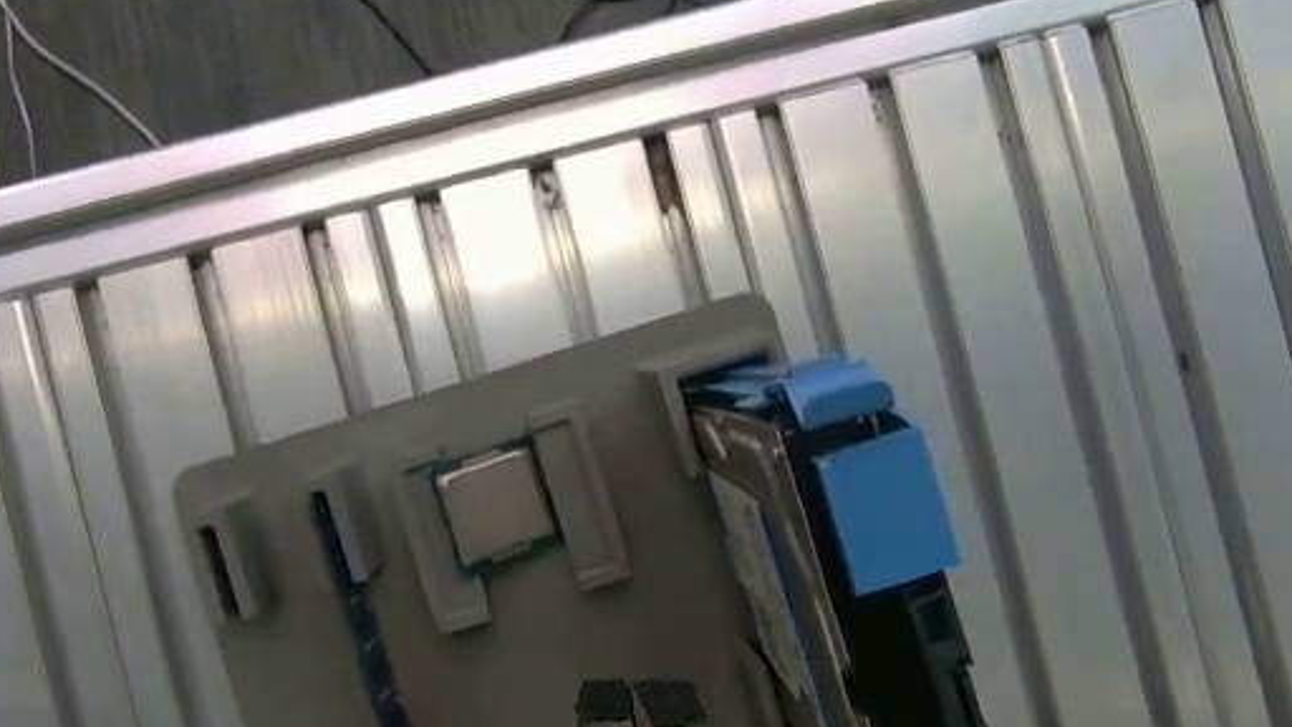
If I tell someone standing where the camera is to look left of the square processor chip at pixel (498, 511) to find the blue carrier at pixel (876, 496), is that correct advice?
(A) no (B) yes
A
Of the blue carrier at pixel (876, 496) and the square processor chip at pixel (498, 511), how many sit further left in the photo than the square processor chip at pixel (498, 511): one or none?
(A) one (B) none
B
